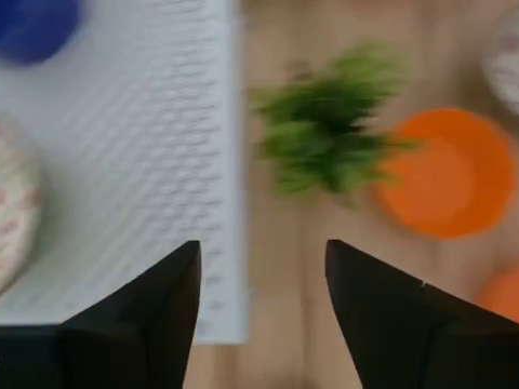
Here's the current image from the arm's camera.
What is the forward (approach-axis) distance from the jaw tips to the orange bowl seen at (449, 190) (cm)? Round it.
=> 24 cm.
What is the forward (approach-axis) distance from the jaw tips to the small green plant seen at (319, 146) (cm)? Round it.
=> 14 cm.
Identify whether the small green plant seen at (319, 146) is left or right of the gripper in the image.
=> Right.
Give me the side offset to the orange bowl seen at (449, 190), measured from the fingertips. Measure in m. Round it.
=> 0.21 m to the right.
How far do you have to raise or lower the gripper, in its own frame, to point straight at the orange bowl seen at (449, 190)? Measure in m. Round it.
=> 0.06 m down.
